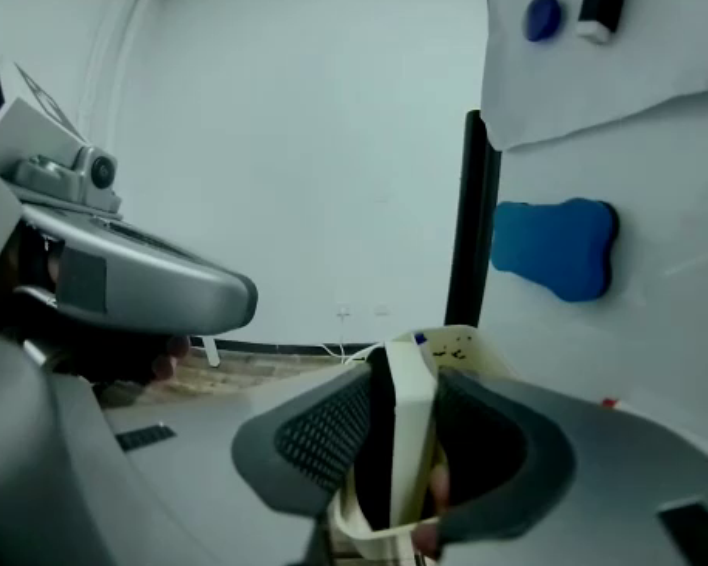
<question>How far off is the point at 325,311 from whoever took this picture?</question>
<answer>About 1.6 metres from the camera.</answer>
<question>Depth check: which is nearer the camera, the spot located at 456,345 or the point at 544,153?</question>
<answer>The point at 544,153 sits closer.</answer>
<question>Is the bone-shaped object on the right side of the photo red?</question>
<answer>No, it's blue.</answer>
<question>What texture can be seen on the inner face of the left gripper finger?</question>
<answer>It has a grid-like texture of small raised or recessed cells.</answer>
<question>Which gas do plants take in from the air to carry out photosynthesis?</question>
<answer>Carbon dioxide</answer>
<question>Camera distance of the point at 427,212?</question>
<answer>About 1.3 metres.</answer>
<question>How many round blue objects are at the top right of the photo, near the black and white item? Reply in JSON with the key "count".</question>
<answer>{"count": 1}</answer>
